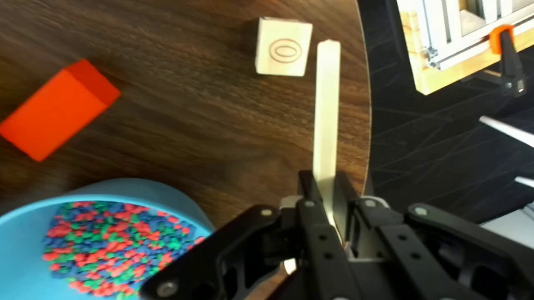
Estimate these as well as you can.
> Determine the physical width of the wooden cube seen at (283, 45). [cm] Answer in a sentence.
For the wooden cube seen at (283, 45), the width is 3.1 cm.
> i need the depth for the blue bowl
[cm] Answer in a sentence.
The distance from the camera to the blue bowl is 22.3 cm.
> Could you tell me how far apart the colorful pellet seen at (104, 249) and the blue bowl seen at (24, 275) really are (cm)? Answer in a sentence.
The direct distance between the colorful pellet seen at (104, 249) and the blue bowl seen at (24, 275) works out to 5.2 cm.
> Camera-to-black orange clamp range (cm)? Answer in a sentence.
The depth at the black orange clamp is 45.3 cm.
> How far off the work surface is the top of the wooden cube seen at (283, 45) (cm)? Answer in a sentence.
The top of the wooden cube seen at (283, 45) is 3.0 cm above the work surface.
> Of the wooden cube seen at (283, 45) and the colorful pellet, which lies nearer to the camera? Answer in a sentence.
Measured from the camera, the closer of the wooden cube seen at (283, 45) and the colorful pellet is the wooden cube.
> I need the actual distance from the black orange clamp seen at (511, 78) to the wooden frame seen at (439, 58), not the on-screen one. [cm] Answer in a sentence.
The actual distance between the black orange clamp seen at (511, 78) and the wooden frame seen at (439, 58) is close to 10.9 cm.
